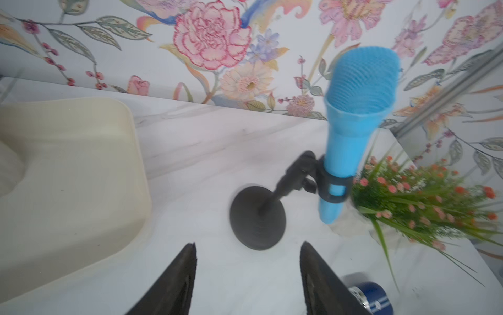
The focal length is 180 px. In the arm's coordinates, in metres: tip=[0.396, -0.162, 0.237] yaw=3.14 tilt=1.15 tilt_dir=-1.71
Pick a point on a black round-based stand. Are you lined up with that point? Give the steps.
Black round-based stand: at (257, 217)
Going straight down, the gripper lands at: (207, 284)
Offset right in the image ≈ 0.078 m
Offset up in the image ≈ 0.097 m
Image right, in the arm's axes = (cos(yaw), sin(yaw)) = (cos(3.14), sin(3.14)) = (-1.000, 0.002)
Image up, in the arm's axes = (-sin(yaw), cos(yaw)) = (-0.002, -1.000)
Move = offset right · image right + offset up · image up = 0.078 · (-1.000, 0.002) + 0.097 · (-0.002, -1.000) = (-0.078, -0.097) m
Target = tip + move = (0.396, -0.162) + (-0.078, -0.097) = (0.318, -0.259) m
Distance to move = √((-0.078)² + (-0.097)²) = 0.124 m
Lined up (within 0.02 m)? 0.124 ≥ 0.02, so no
